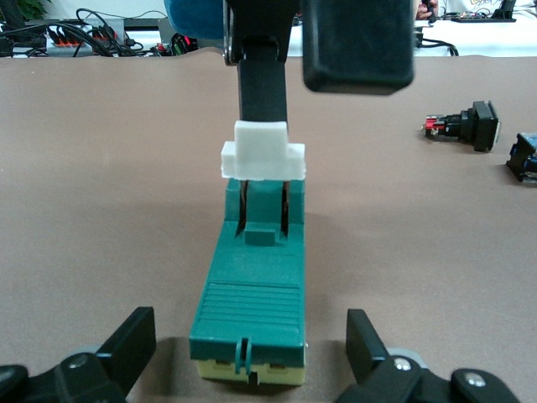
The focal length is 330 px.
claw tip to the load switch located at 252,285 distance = 4 centimeters
